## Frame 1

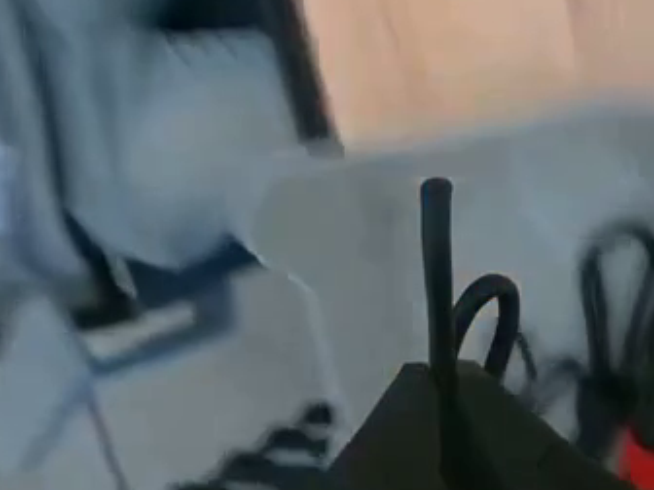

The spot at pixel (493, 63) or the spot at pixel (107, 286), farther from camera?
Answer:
the spot at pixel (107, 286)
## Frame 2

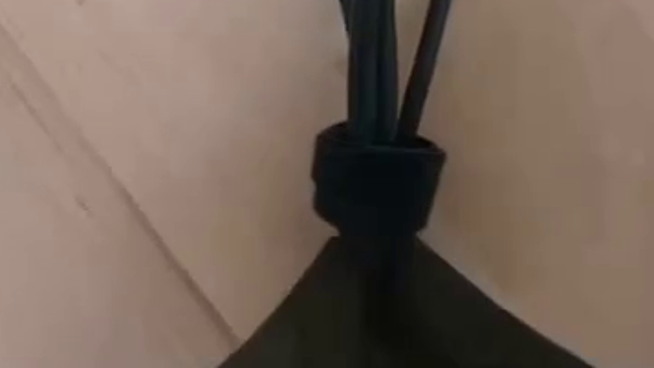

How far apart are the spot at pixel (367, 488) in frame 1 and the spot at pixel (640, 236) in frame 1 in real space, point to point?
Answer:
0.175 m
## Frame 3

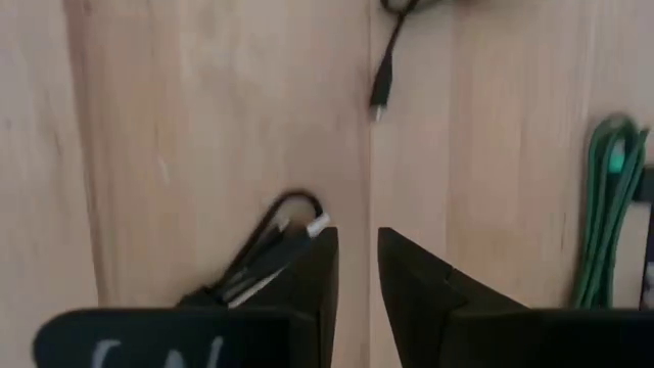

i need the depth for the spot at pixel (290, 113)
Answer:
0.171 m
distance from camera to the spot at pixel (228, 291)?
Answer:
0.172 m
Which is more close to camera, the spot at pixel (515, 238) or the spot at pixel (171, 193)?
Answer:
the spot at pixel (171, 193)
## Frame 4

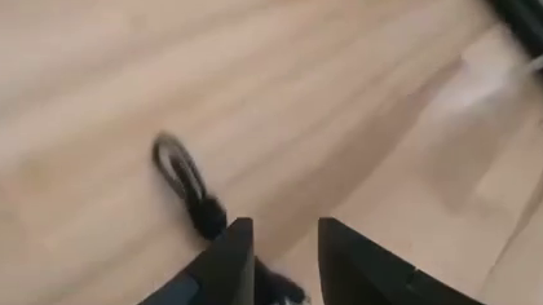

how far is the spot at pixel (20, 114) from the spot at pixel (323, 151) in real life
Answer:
0.185 m
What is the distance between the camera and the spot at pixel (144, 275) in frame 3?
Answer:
0.167 m
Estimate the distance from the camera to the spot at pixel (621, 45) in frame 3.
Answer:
0.208 m
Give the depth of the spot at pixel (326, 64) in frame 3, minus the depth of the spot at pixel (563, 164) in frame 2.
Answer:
0.070 m
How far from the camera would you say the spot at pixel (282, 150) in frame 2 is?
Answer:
0.105 m
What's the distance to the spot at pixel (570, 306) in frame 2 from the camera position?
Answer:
0.105 m
